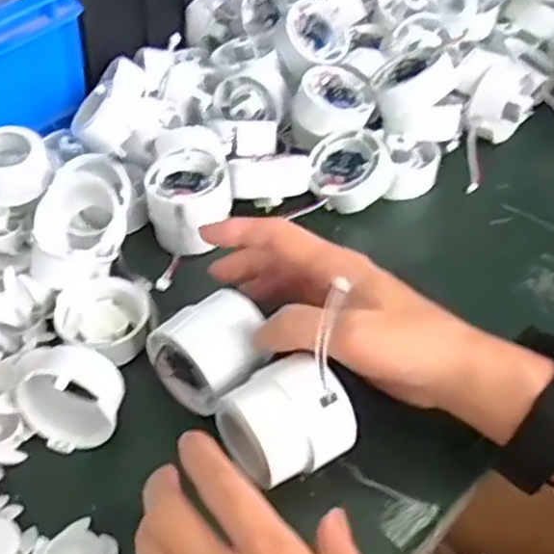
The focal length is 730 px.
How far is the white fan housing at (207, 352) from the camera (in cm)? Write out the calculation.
Endpoints: (166, 389), (254, 302)
Real size ≈ 6.6 cm
Size in the image = √((254 − 166)² + (389 − 302)²) = 124 px
Depth = focal length × real size ÷ size in the image = 730 × 6.6 ÷ 124 = 38.9 cm
